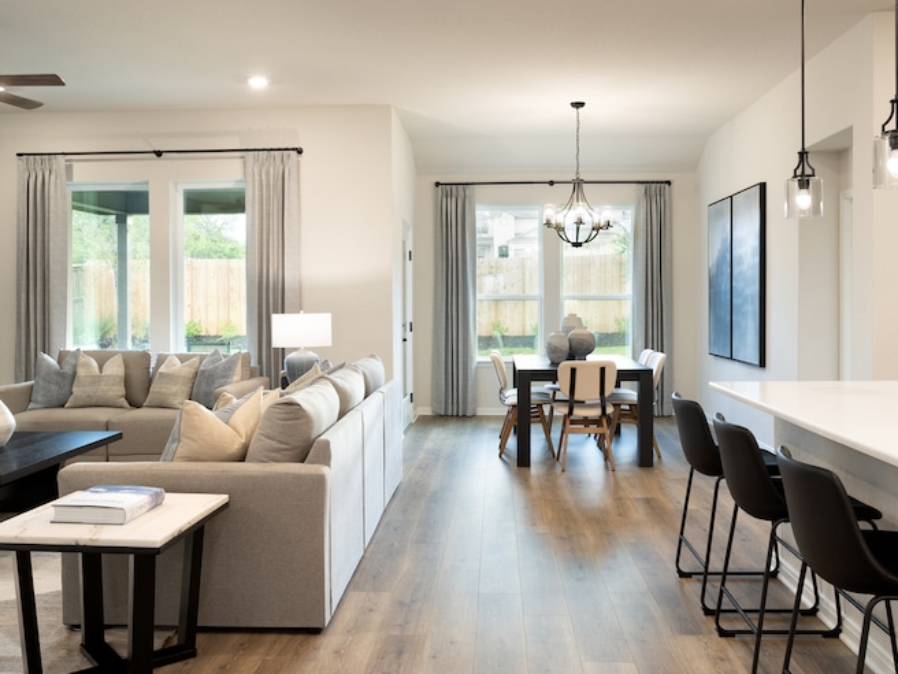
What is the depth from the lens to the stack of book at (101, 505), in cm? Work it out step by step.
Edges: (52, 504), (161, 504)
Real size across the view ≈ 33.0 cm
Apparent size = 161 - 52 = 109 px
Focal length ≈ 790 px
Depth = focal length × real size / apparent size = 790 × 33.0 / 109 = 239.2 cm
